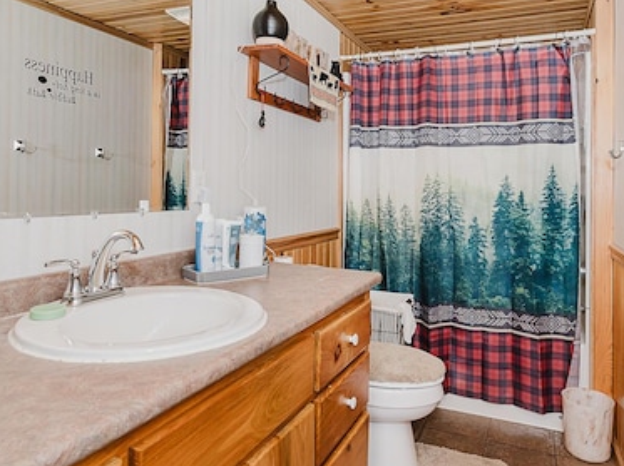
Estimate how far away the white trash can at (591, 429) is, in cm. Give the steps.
Endpoints: (589, 388), (589, 463)
Physical span ≈ 33.0 cm
Apparent span = 463 - 388 = 75 px
Focal length ≈ 490 px
Depth = focal length · physical span / apparent span = 490 · 33.0 / 75 = 215.6 cm
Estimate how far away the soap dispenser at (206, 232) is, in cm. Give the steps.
Endpoints: (205, 201), (204, 272)
Physical span ≈ 22.5 cm
Apparent span = √((205 - 204)² + (272 - 201)²) = 71 px
Depth = focal length · physical span / apparent span = 490 · 22.5 / 71 = 155.3 cm
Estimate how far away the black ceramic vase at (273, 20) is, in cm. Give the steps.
Endpoints: (270, 0), (270, 39)
Physical span ≈ 15.6 cm
Apparent span = 39 - 0 = 39 px
Depth = focal length · physical span / apparent span = 490 · 15.6 / 39 = 196.0 cm
